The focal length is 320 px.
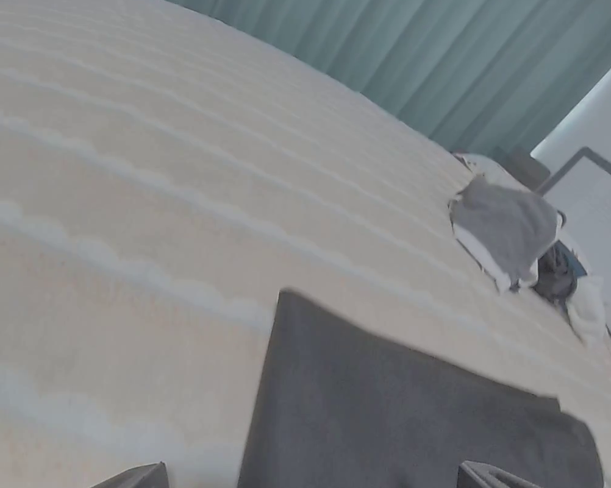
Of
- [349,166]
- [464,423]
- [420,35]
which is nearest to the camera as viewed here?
[464,423]

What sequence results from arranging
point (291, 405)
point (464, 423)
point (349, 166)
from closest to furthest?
point (291, 405) < point (464, 423) < point (349, 166)

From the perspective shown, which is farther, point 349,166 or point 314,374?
point 349,166

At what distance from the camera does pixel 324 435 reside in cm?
11.1

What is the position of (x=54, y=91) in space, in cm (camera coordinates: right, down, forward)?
(-21.3, -14.4, 22.6)

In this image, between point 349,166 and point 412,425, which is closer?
point 412,425

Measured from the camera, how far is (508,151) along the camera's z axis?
1.58 metres

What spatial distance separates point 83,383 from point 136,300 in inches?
1.79

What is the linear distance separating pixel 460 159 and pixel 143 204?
4.498 feet

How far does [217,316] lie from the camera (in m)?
0.15

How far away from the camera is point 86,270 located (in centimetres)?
12.9

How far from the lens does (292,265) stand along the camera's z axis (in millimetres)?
204

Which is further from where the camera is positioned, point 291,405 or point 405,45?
point 405,45

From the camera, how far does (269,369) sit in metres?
0.13

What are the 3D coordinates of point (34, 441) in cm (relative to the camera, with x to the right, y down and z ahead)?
(-9.0, 5.8, 7.0)

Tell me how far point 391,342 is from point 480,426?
79 mm

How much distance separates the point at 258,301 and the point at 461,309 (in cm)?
21.9

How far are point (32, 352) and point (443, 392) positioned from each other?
205 mm

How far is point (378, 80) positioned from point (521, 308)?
136.3 cm

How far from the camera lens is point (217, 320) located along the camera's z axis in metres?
0.14

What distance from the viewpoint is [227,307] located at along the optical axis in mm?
153

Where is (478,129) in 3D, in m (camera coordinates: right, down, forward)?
(0.890, -0.633, 1.537)

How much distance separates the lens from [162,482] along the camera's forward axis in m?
0.08
